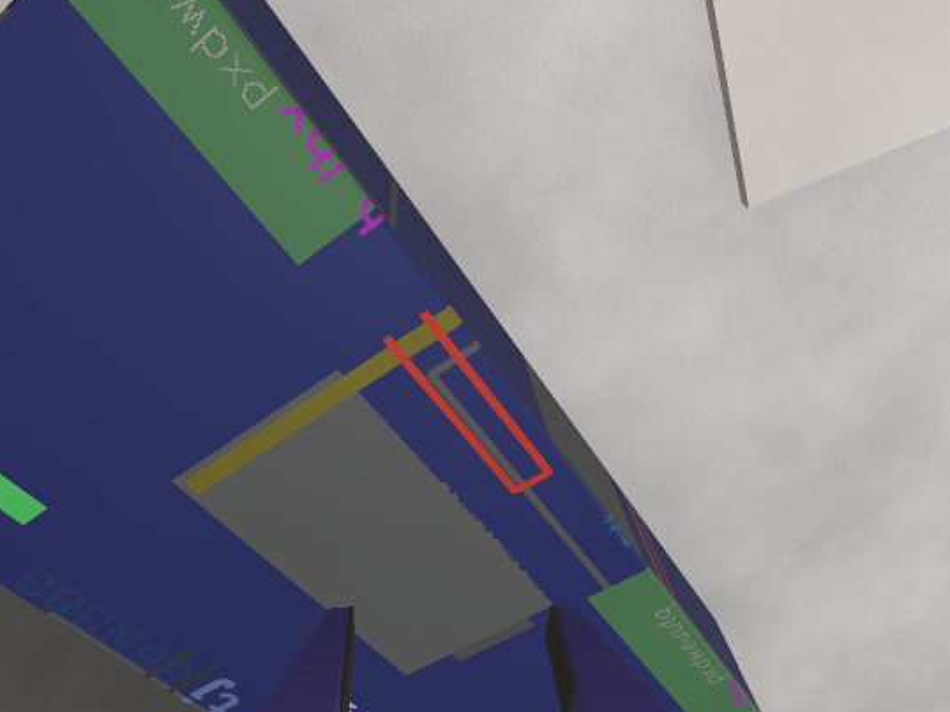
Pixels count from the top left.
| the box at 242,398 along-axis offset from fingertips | 1.6 cm |
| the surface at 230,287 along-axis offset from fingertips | 1.5 cm |
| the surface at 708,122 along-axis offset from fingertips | 5.0 cm |
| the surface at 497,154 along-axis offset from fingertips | 5.0 cm |
